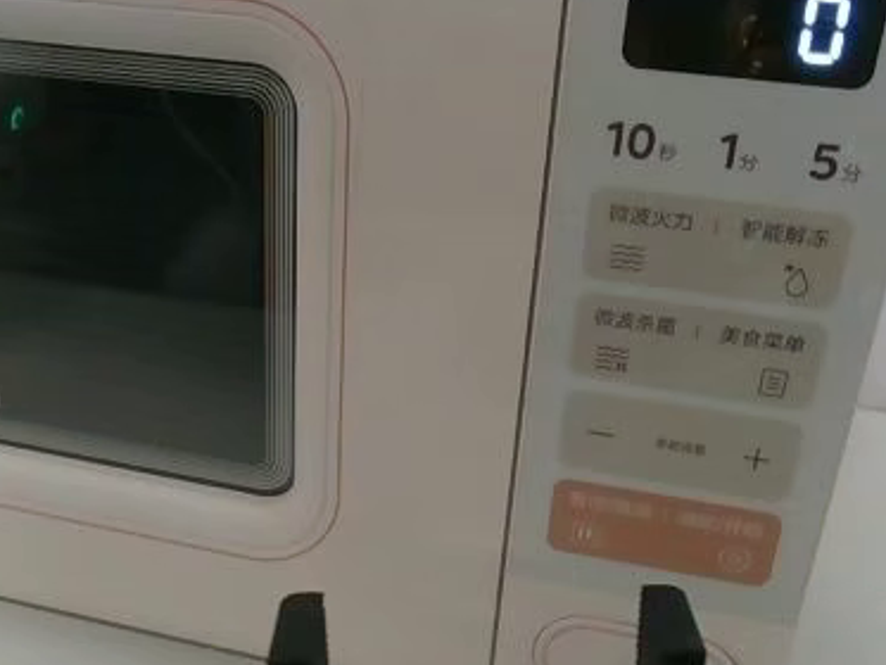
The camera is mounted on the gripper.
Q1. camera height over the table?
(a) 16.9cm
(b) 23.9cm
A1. (b) 23.9cm

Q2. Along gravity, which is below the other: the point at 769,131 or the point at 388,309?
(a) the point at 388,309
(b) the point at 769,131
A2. (a) the point at 388,309

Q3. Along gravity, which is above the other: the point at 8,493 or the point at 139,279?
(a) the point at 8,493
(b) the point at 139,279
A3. (b) the point at 139,279

